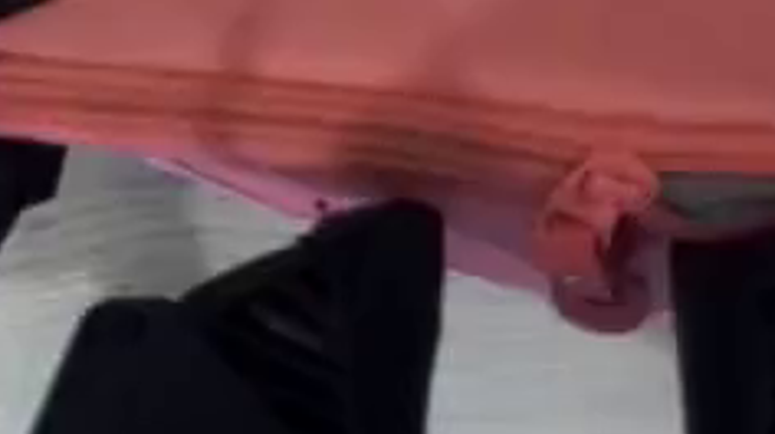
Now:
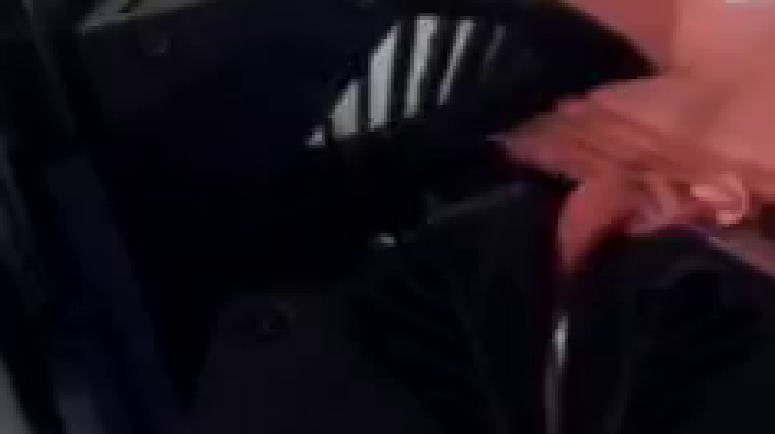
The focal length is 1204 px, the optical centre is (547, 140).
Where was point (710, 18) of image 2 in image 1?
out of view
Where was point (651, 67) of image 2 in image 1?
out of view
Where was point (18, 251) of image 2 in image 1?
out of view
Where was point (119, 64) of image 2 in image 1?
out of view
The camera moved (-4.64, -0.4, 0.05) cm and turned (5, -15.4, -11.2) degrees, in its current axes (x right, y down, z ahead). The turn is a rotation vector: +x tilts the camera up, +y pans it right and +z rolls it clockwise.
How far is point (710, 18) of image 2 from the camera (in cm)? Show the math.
Match in image 1: out of view, so can't triangulate
Depth ≈ 25.1 cm
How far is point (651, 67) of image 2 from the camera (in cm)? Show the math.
Match in image 1: out of view, so can't triangulate
Depth ≈ 23.8 cm
